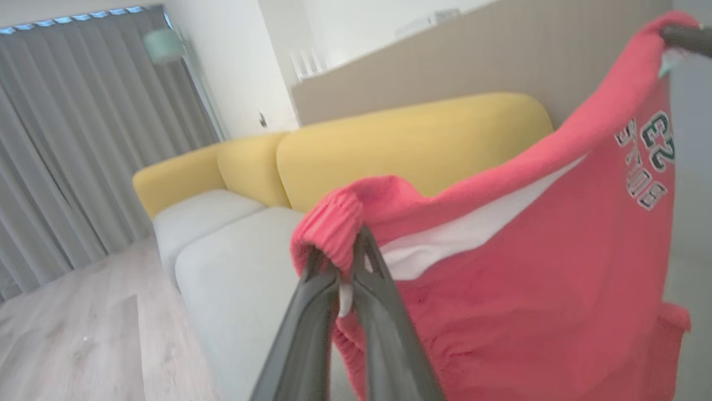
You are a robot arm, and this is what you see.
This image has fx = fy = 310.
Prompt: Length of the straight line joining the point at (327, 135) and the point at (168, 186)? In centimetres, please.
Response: 182.4 cm

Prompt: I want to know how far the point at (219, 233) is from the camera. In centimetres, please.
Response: 132.1 cm

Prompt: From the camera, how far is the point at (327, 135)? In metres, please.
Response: 1.147 m

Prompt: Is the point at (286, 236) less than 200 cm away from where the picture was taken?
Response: yes

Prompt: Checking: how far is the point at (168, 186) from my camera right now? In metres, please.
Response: 2.342 m

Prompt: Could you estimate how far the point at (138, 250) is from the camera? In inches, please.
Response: 104.0 in

